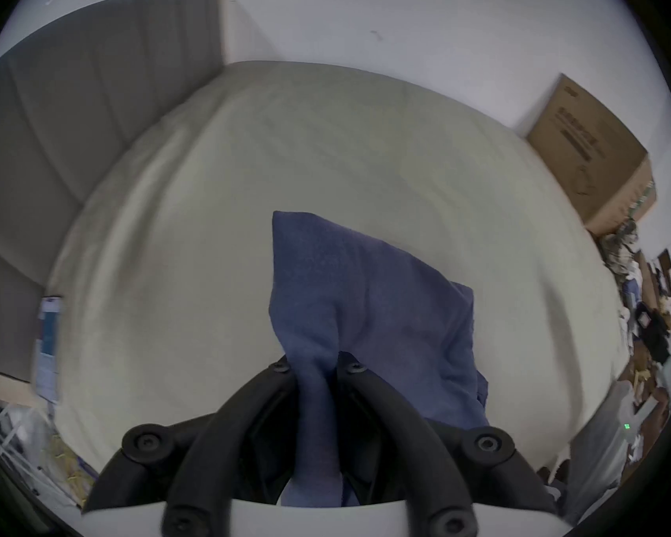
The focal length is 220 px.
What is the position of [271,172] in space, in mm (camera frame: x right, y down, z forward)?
(-91, -138, 291)

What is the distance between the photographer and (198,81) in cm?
43.1

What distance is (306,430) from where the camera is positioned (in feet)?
0.255

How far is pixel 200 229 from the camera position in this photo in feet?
0.763

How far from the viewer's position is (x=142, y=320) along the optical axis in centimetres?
17.4

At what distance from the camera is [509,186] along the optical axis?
1.379ft

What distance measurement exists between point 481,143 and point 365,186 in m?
0.501

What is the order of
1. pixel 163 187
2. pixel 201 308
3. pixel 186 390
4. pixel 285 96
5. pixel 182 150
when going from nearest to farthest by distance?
pixel 186 390 < pixel 201 308 < pixel 163 187 < pixel 182 150 < pixel 285 96

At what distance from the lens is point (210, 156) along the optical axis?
11.42 inches

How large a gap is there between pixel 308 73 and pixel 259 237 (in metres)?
0.680

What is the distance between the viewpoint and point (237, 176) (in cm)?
27.8

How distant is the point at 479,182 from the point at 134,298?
61.0 cm

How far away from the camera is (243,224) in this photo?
0.246 metres

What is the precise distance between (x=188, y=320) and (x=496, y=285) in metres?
0.393

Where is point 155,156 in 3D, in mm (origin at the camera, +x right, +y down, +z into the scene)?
(-321, -199, 276)

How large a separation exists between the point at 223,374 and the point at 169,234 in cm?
17.9

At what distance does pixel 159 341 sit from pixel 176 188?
0.701ft

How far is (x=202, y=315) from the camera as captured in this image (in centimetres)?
19.3

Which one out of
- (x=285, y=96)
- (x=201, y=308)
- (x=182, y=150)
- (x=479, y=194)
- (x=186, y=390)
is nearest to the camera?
(x=186, y=390)

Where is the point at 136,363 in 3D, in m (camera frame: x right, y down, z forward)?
(-0.200, 0.102, 0.153)

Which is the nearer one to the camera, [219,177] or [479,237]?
[219,177]

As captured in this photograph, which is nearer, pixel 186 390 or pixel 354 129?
pixel 186 390

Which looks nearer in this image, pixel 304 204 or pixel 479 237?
pixel 304 204
